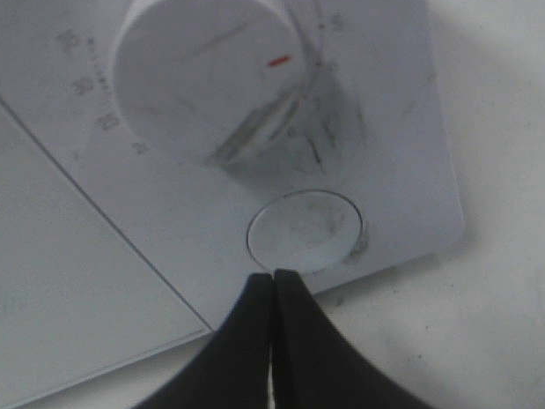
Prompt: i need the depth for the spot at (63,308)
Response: 147 millimeters

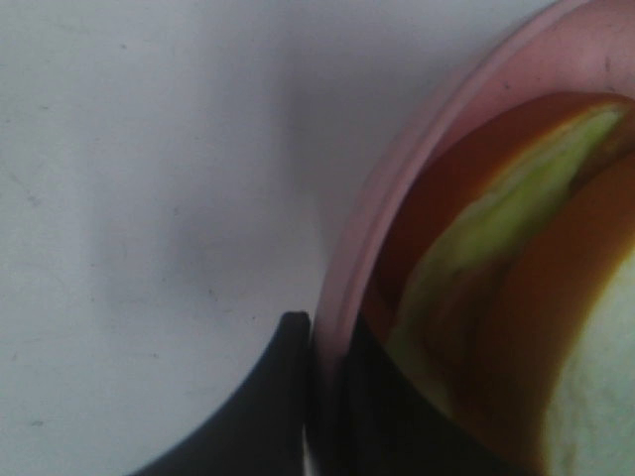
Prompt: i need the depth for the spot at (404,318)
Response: 118 millimeters

